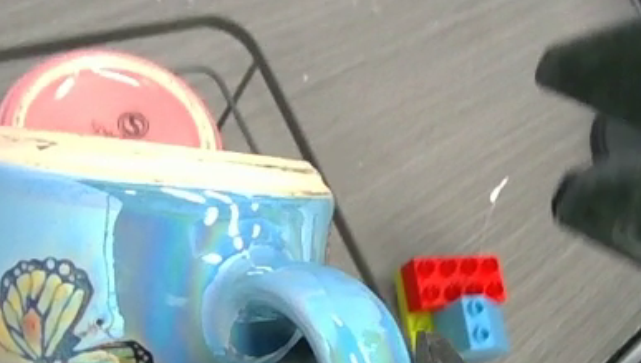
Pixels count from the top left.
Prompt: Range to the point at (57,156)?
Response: The camera is 13.5 cm from the point at (57,156).

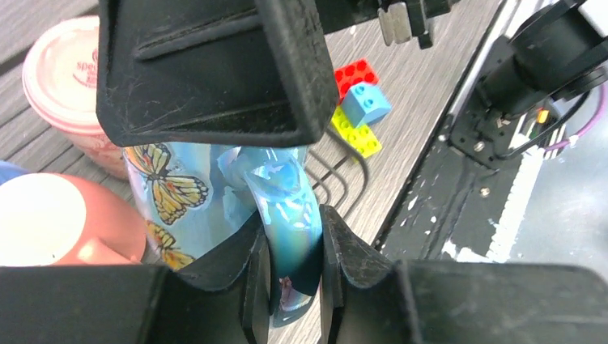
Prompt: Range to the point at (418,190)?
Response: The camera is 39.1 cm from the point at (418,190).

